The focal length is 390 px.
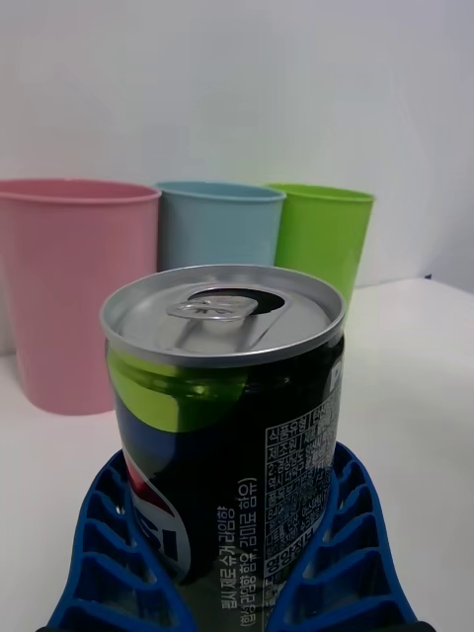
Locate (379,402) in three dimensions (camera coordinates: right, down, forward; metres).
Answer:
(0.176, 0.103, 0.474)

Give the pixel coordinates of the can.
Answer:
[225,415]

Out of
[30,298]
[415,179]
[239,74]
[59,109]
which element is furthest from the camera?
[415,179]

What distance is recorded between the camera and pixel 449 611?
9.99 inches

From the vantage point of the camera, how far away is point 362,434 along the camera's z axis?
41.4cm

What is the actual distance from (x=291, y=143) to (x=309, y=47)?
128mm

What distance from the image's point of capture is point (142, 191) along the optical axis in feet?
1.451

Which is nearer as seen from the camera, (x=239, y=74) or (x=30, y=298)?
(x=30, y=298)

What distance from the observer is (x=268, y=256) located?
0.475 meters

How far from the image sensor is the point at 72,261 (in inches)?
13.49

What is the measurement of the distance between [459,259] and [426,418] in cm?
77.6

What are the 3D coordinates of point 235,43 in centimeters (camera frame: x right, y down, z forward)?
(0.0, -35.4, 49.6)

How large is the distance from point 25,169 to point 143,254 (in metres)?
0.186

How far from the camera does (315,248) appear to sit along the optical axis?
1.714 ft

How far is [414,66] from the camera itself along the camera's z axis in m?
0.671

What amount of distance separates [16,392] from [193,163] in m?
0.367

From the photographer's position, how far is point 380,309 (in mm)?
760

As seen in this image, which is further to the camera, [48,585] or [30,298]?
[30,298]
